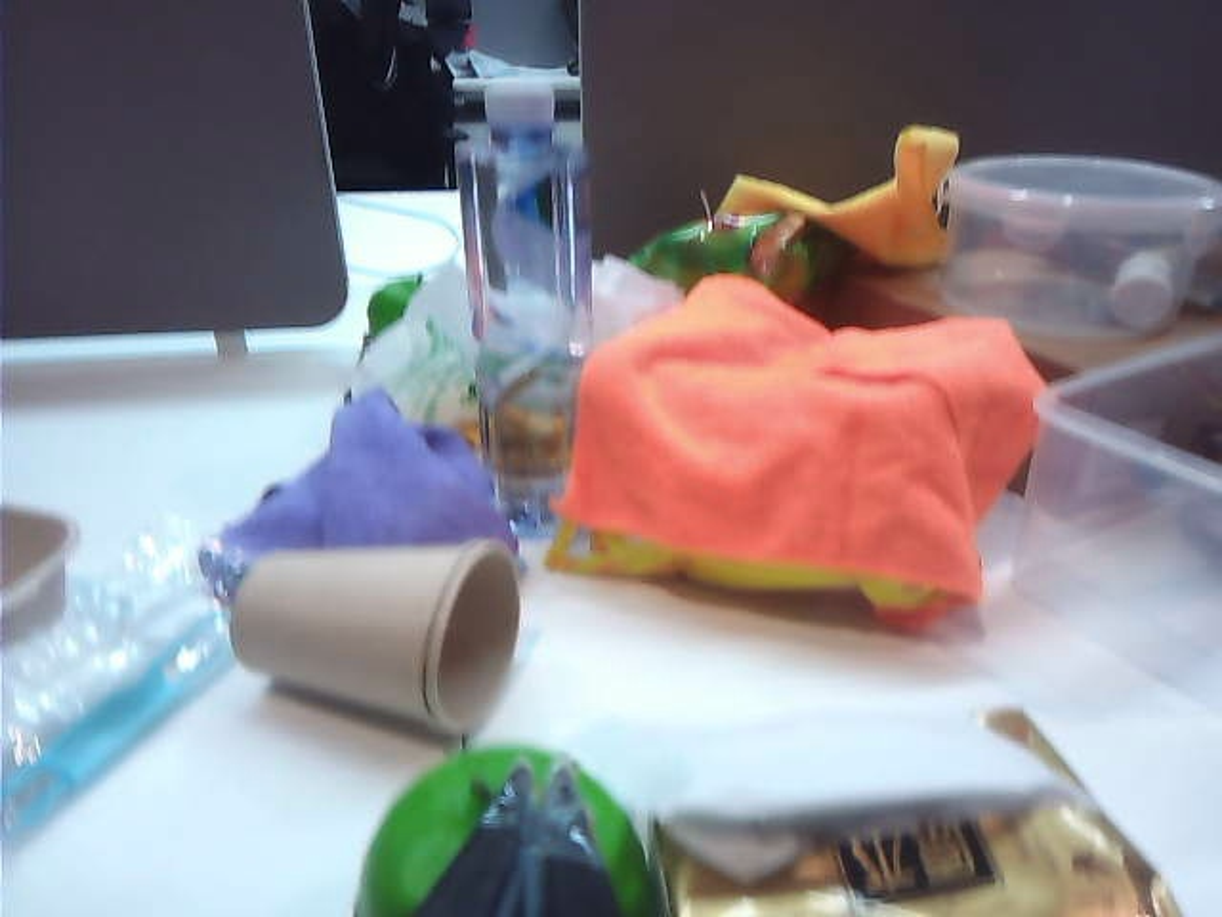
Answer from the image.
After turning this image 90 degrees to the right, is the paper cup at pixel (405, 631) in the bottom or top half?
top
If the box at pixel (1117, 553) were dragged vertically to the bottom of the photo, would the bottom-right quarter contain it?
yes
